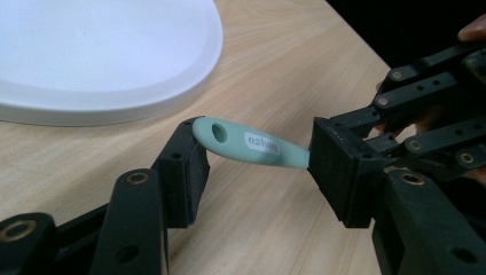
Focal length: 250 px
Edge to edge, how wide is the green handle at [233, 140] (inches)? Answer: 0.5in
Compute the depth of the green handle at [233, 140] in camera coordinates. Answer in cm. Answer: 8.8cm
